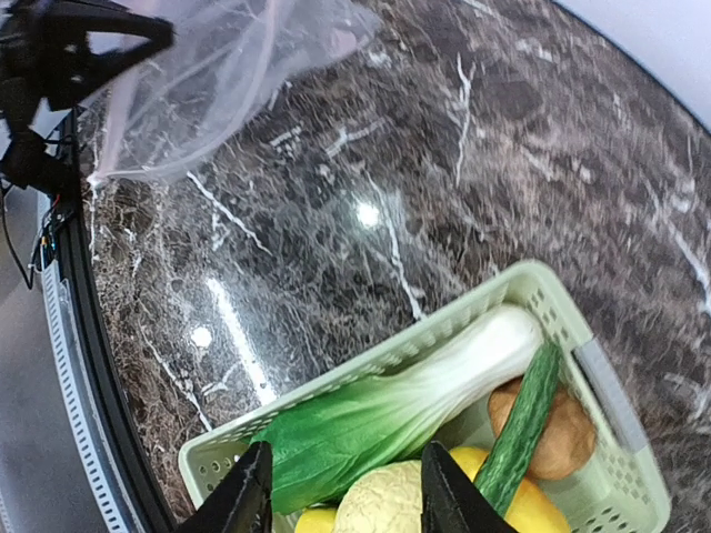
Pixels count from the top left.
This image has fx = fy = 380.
Please give distance of the bok choy near (x=411, y=405) from the point at (x=154, y=281). [inches]
12.6 in

Find the real distance, not the image one, between the point at (x=438, y=84) and the point at (x=212, y=438). [inches]
15.4 in

Tell me which of the point at (x=62, y=158) and the bok choy near (x=411, y=405) is more distant from the lens.
the point at (x=62, y=158)

